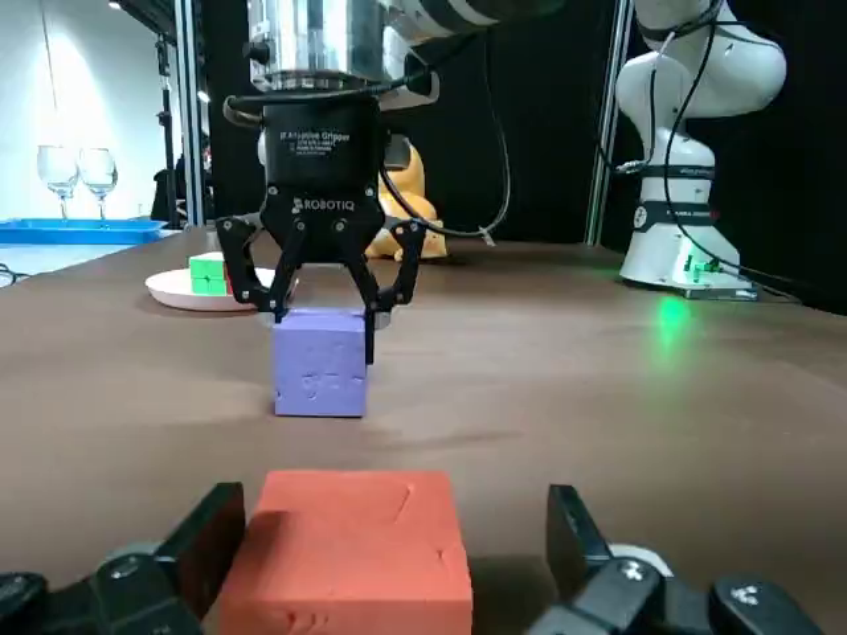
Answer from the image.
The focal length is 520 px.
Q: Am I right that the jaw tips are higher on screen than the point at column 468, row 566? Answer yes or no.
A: Yes.
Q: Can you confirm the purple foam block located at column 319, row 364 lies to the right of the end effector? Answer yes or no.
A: No.
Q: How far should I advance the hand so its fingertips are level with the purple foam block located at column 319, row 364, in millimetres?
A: 179 mm.
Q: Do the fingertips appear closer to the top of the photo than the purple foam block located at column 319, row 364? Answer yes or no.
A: No.
